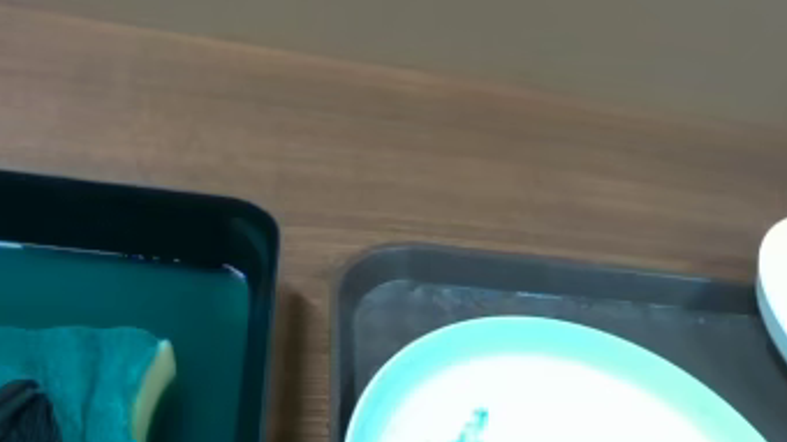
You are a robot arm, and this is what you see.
Swinging the camera left or right: which one points it more away from the sponge?
Answer: right
If this photo were rotated 90 degrees clockwise, would the sponge end up nearer the bottom or top?
Answer: top
